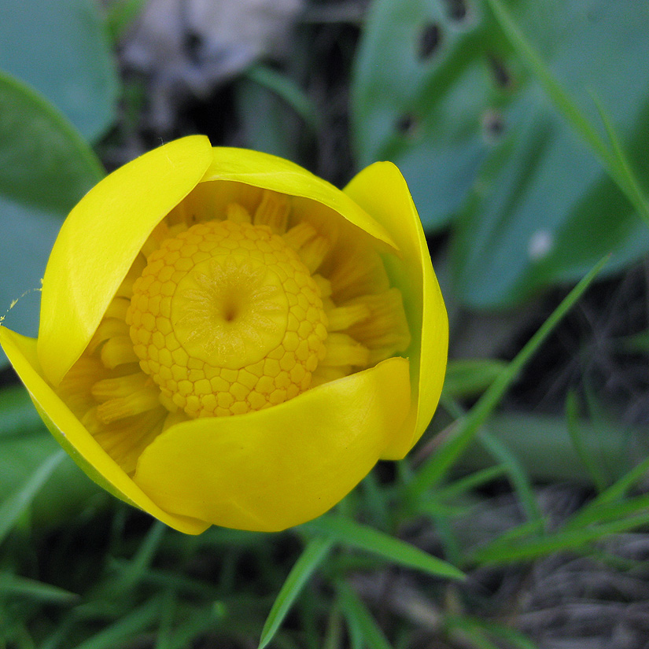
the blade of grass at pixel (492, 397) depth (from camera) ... 4.0 in
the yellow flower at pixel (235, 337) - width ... 1.8 in
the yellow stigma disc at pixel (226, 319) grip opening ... 0.8 in
